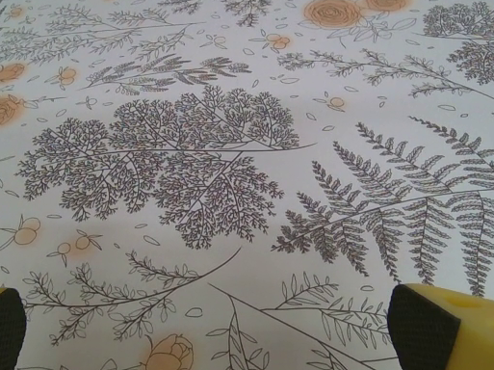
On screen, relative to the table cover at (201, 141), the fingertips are lower.
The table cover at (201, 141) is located 0.127 metres from the end effector's fingertips.
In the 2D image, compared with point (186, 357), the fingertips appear higher.
